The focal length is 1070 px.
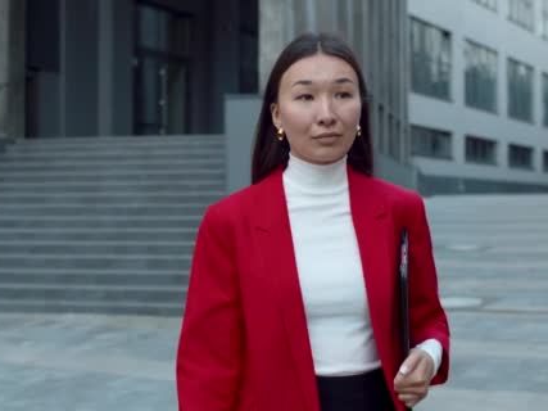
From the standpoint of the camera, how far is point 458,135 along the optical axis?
1670 inches

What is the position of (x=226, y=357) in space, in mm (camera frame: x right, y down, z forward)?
(-111, 357, 2502)

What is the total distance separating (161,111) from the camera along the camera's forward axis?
25726 millimetres

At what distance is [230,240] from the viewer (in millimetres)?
2511

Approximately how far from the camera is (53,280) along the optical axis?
12.9 metres

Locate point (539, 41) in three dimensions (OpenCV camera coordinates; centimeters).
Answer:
(1294, -797, 5198)

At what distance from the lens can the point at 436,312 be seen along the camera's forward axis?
8.58 ft

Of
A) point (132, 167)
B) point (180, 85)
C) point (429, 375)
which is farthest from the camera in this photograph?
point (180, 85)

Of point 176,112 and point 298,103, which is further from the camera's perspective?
point 176,112

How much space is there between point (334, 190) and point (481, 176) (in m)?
43.3

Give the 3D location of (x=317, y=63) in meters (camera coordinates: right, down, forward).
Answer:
(0.10, -0.33, 2.48)

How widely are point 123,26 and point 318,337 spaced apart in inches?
868

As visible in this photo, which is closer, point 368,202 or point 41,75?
point 368,202

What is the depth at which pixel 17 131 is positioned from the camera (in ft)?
63.6

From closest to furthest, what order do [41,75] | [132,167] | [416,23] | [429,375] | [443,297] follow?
[429,375] → [443,297] → [132,167] → [41,75] → [416,23]

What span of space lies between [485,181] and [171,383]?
38.7m

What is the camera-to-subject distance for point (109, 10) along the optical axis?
23.3 meters

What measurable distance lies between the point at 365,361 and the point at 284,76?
696 mm

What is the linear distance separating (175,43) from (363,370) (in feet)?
79.5

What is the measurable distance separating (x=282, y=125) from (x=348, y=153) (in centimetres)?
21

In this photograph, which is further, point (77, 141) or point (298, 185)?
point (77, 141)

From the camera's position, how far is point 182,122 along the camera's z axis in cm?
2631

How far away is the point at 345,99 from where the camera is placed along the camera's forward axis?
2.49m
